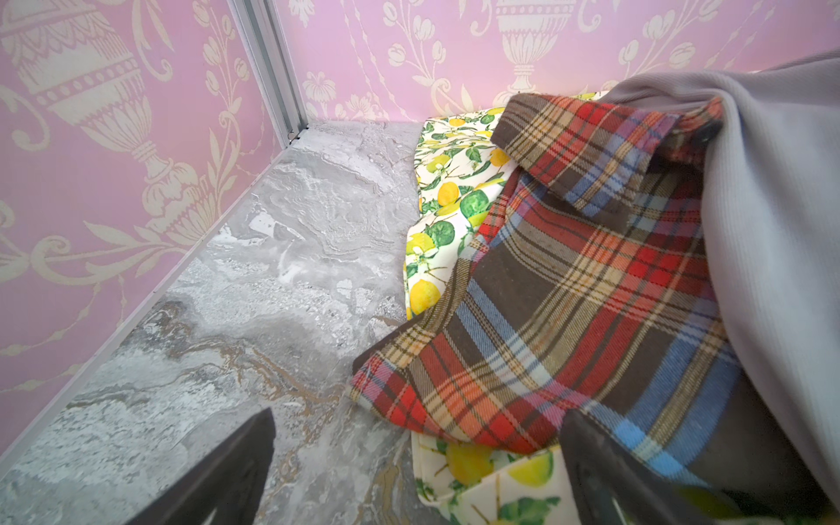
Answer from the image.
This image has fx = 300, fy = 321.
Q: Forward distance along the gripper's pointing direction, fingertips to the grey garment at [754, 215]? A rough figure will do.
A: Close to 4 cm.
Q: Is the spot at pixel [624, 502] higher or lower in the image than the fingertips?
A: The spot at pixel [624, 502] is lower in the image.
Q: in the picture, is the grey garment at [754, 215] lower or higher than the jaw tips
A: The grey garment at [754, 215] is higher in the picture.
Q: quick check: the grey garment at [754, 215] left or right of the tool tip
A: Right for the grey garment at [754, 215].
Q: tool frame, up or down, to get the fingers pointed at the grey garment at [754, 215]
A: Move up.
